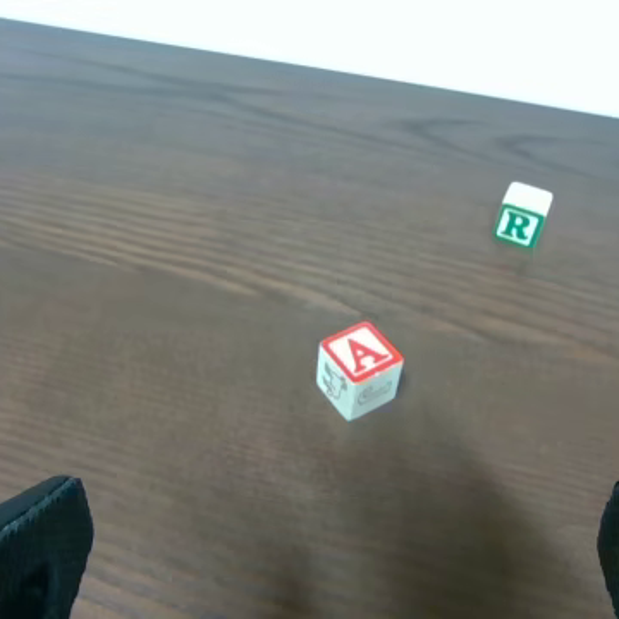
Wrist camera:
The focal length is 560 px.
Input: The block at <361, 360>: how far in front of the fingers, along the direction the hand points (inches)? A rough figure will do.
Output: 6 in
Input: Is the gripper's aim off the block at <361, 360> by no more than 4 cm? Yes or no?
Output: no
